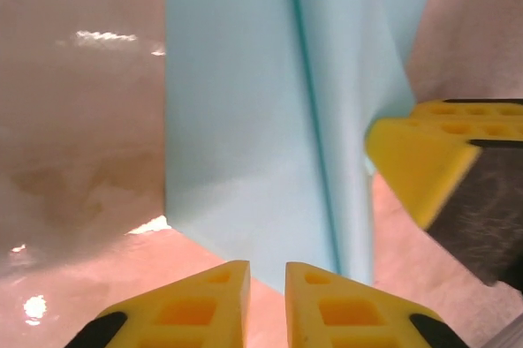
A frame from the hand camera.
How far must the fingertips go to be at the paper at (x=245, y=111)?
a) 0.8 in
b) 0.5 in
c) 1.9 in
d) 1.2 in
c
